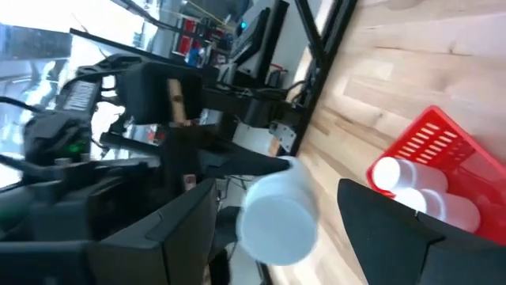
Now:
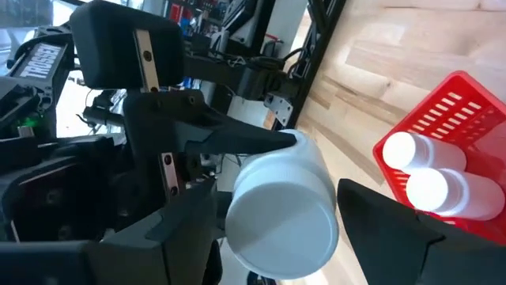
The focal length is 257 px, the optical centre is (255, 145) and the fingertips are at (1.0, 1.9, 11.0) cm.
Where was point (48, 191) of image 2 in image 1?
[105, 202]
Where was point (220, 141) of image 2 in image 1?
[234, 165]
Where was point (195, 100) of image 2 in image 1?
[212, 132]
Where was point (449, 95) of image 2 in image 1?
[427, 125]
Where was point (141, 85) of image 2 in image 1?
[172, 121]
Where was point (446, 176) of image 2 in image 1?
[426, 196]
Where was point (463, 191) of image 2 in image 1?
[441, 210]
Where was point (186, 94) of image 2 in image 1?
[206, 128]
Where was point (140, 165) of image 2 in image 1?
[169, 184]
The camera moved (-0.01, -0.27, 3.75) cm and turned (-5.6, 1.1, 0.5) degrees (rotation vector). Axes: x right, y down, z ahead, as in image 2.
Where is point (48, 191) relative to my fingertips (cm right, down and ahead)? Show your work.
Match in image 1: (105, 202)
Lens distortion: small
Corrected for the turn = (105, 202) rotated by (5.6, -1.1, -0.5) degrees = (101, 178)
Disparity in x = 101 - 48 = 53 px
Pixels from centre = 101 - 255 = -154 px
Depth = (focal length * move right - pixels from centre * move ahead) / disparity = (257 * (-0.01) - (-154) * 3.75) / 53 = (-2.57 - (-577.5)) / 53 = 574.93 / 53 = 10.8 cm
Right of the camera = (x - centre x) * depth / focal length = (48 - 255) * 10.8 / 257 = -8.7 cm
Down from the camera = (y - centre y) * depth / focal length = (191 - 145) * 10.8 / 257 = 1.9 cm
Offset = (right, down, depth) - fingertips = (-8.7, 1.9, 10.8) - (1.0, 1.9, 11.0) = (-9.7, 0.0, -0.2) cm
Between the fingers? no
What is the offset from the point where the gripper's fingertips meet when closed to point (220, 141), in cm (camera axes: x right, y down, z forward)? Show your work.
Match in image 1: (234, 165)
Lens distortion: small
Corrected for the turn = (234, 165) rotated by (5.6, -1.1, -0.5) degrees = (229, 140)
Disparity in x = 229 - 220 = 9 px, too small to triangulate
Depth by eye ~ 12.5 cm
Right of the camera = (x - centre x) * depth / focal length = (220 - 255) * 12.5 / 257 = -1.7 cm
Down from the camera = (y - centre y) * depth / focal length = (141 - 145) * 12.5 / 257 = -0.2 cm
Offset = (right, down, depth) - fingertips = (-1.7, -0.2, 12.5) - (1.0, 1.9, 11.0) = (-2.7, -2.1, 1.5) cm
Between the fingers? no
